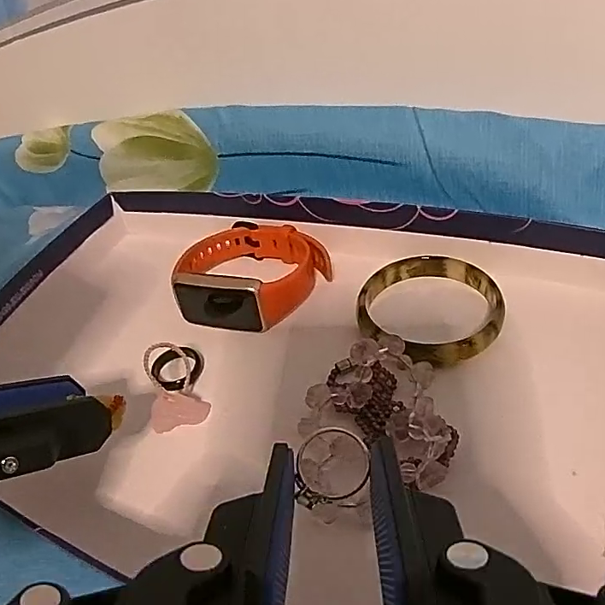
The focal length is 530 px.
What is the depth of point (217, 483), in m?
0.173
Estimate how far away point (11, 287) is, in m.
0.239
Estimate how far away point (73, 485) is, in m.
0.178
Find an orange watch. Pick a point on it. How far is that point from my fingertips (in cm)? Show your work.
Where the fingertips would meet: pixel (332, 474), depth ≈ 12.9 cm
Orange watch: pixel (237, 303), depth ≈ 21.6 cm
Forward = object depth - fingertip depth = 21.6 - 12.9 = 8.7 cm
Right of the fingertips ≈ -3.9 cm
Down from the fingertips ≈ -4.7 cm
Straight-line distance = √(forward² + right² + down²) = √(8.7² + (-3.9)² + (-4.7)²) = 10.6 cm
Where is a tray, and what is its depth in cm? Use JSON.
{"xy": [570, 472], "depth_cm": 15.6}
